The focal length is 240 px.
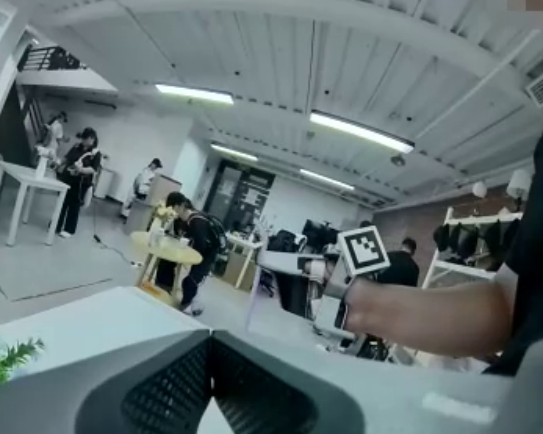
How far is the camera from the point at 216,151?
4610 mm

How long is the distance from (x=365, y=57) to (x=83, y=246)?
3767 millimetres

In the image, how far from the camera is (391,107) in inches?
101.04

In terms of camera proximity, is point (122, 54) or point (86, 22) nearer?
point (86, 22)

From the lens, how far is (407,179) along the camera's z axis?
4.33 metres

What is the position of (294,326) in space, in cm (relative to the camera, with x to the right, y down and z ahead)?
(36.3, 148.7, 315.1)

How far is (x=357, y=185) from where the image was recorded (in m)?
4.90

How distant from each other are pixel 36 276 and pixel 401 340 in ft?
7.88

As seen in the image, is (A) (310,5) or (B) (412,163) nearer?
(A) (310,5)

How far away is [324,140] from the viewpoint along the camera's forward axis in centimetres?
402.4

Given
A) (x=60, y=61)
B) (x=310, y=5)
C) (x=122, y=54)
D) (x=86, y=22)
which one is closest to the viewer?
(x=310, y=5)

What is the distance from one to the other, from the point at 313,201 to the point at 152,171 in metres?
3.20

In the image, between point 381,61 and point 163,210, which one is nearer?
point 163,210

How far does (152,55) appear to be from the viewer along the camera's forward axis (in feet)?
8.75

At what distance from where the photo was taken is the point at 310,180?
4.81 metres

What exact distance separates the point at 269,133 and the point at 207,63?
6.378 feet

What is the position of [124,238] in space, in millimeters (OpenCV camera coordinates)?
(-2367, 376, 3341)

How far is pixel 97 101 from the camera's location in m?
4.08

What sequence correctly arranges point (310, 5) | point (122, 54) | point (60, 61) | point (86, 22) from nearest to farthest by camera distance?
point (310, 5) < point (86, 22) < point (122, 54) < point (60, 61)

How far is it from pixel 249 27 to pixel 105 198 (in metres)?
4.36

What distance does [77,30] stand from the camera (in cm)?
207.7

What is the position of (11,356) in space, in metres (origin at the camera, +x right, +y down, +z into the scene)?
(-0.299, 0.179, 0.151)

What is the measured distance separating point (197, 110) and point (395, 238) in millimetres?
4511
